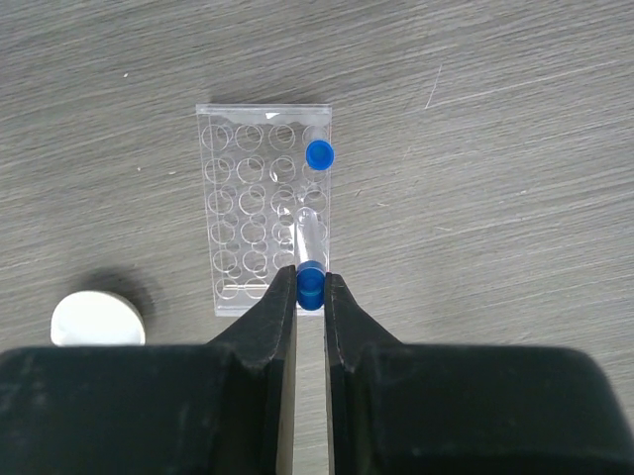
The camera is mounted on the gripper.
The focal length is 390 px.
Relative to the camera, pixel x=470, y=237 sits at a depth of 27.8cm.
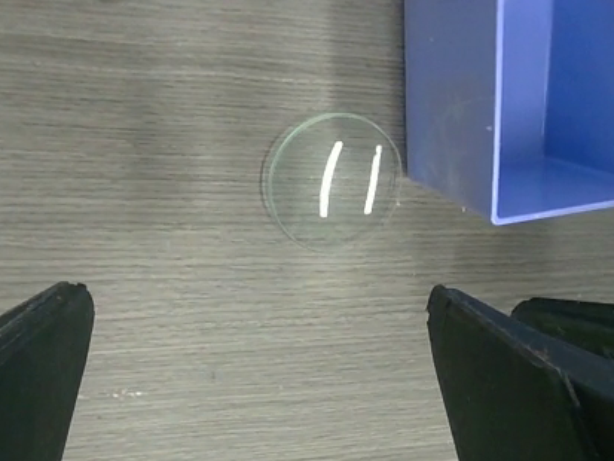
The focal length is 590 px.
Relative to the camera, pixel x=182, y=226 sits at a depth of 24.1cm.
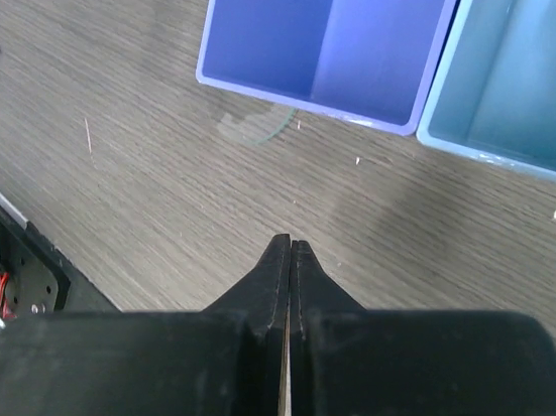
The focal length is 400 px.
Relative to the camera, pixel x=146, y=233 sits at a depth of 25.9cm.
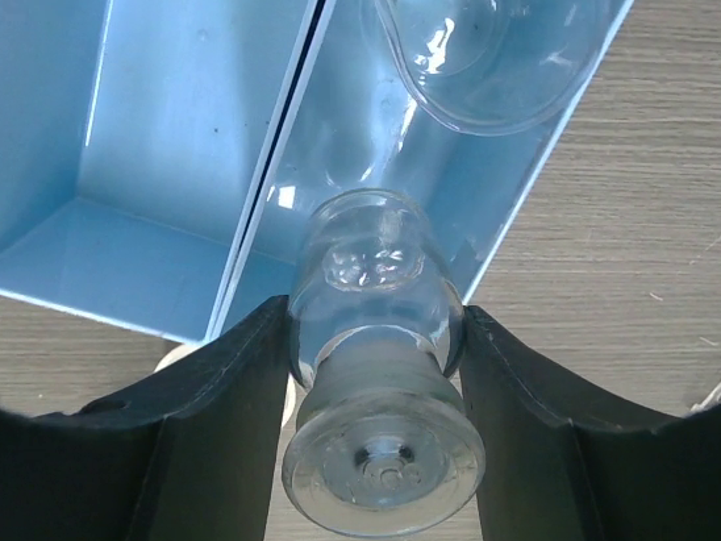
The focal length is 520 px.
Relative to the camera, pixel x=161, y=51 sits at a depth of 19.1cm.
